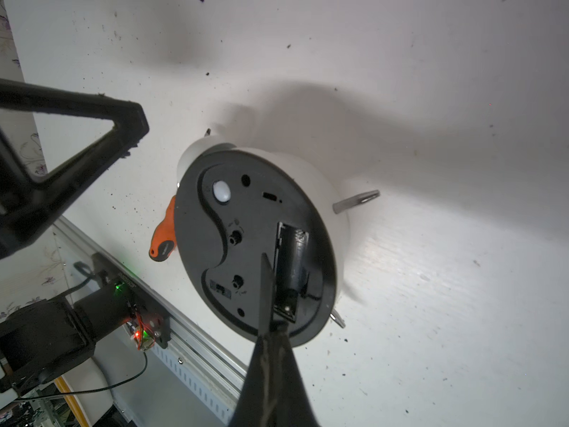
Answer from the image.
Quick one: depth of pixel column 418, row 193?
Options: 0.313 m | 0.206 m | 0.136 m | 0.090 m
0.136 m
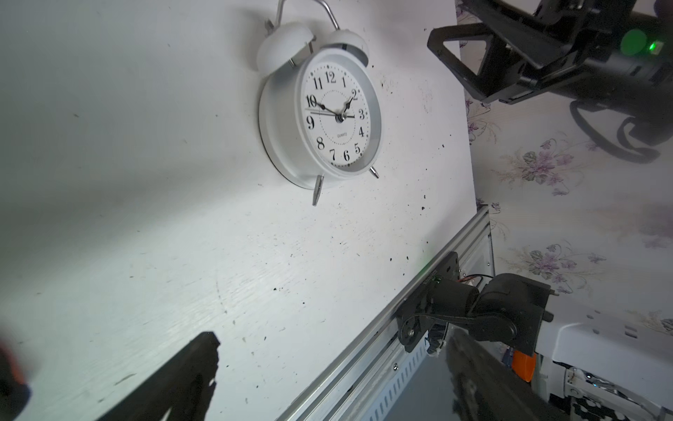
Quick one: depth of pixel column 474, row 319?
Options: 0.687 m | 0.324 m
0.324 m
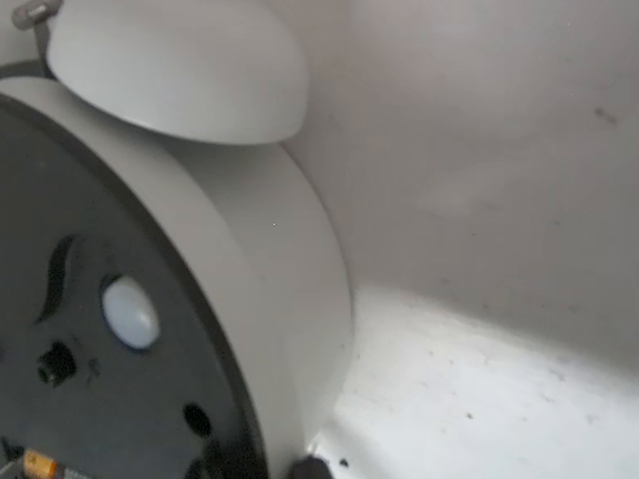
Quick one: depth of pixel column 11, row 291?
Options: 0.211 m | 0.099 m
0.099 m
